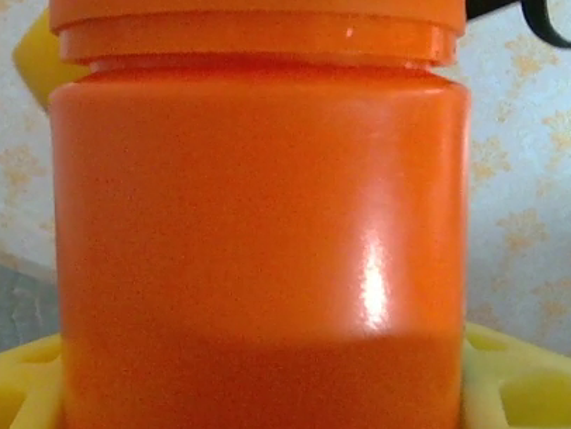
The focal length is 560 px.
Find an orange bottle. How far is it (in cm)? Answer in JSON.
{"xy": [260, 137], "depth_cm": 5.1}
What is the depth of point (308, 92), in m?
0.050
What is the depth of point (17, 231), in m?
0.663
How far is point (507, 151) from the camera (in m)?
0.609
